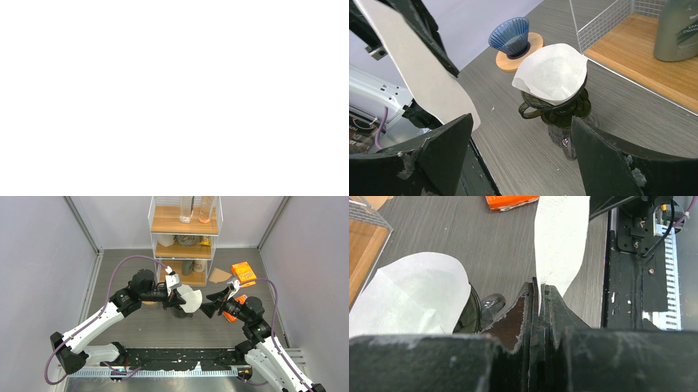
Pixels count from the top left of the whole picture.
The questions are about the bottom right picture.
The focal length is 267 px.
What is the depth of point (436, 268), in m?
0.249
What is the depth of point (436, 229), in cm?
47.0
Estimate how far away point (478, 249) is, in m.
0.464
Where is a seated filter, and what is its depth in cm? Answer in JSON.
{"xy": [416, 292], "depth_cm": 26.1}
